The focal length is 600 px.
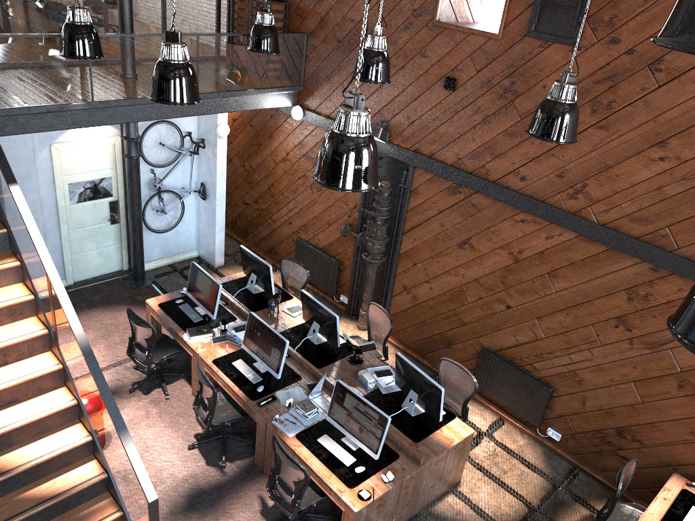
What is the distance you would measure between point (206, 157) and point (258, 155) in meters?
0.96

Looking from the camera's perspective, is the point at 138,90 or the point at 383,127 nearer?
the point at 138,90

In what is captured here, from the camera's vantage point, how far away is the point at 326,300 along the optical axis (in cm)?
978

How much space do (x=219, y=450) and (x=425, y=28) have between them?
5.45 metres

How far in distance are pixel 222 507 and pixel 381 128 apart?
487 centimetres

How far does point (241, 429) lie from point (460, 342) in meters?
3.06

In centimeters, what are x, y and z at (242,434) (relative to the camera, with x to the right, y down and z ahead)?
(-121, 202, 697)

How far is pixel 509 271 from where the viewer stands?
7.19 metres

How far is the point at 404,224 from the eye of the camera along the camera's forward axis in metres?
8.21

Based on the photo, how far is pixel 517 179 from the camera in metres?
6.80

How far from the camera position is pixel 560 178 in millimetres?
6433

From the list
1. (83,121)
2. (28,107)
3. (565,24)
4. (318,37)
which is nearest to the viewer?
(565,24)

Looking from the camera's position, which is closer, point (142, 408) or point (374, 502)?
point (374, 502)

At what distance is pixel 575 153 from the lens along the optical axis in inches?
246

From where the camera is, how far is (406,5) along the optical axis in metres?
7.29

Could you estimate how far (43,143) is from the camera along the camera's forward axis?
819 centimetres

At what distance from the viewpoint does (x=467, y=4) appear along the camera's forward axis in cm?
730

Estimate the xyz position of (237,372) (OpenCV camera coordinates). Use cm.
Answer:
(-124, 127, 679)

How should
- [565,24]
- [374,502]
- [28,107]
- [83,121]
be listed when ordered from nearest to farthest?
[374,502]
[565,24]
[28,107]
[83,121]

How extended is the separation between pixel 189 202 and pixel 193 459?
4.81 m

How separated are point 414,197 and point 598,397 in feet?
10.8

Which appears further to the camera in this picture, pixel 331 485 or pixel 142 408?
pixel 142 408

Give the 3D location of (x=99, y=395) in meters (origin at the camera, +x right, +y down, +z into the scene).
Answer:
(-1.99, 1.08, 4.83)
